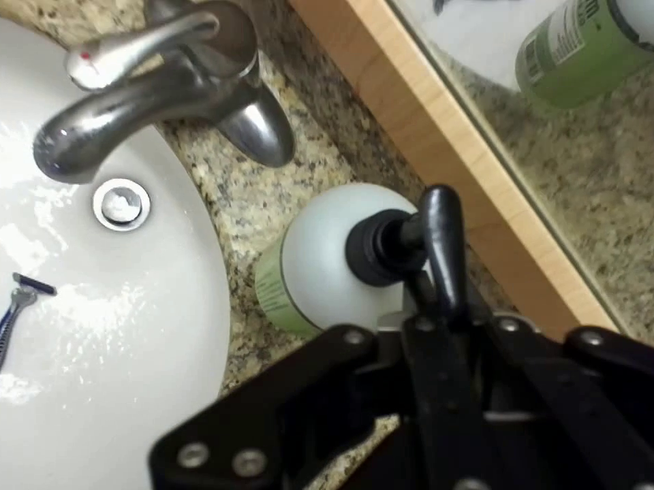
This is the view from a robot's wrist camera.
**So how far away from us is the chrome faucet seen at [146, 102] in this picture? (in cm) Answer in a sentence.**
The chrome faucet seen at [146, 102] is at a depth of 30.9 cm.

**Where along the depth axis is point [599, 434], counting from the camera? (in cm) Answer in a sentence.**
The z-distance from the camera to point [599, 434] is 8.0 cm.

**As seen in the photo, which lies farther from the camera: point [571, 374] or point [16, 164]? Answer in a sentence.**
Of point [571, 374] and point [16, 164], the one farther from the camera is point [16, 164].

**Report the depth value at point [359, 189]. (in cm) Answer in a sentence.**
Measured from the camera, point [359, 189] is 19.7 cm away.

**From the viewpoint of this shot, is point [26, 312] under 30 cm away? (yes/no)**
no

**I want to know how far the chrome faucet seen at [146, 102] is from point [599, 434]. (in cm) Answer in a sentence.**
From the chrome faucet seen at [146, 102] to point [599, 434] it is 30.0 cm.

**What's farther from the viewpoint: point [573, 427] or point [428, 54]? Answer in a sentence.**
Comparing point [428, 54] and point [573, 427], the more distant object is point [428, 54].

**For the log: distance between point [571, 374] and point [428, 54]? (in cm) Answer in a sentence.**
A string stretched from point [571, 374] to point [428, 54] would measure 22.9 cm.

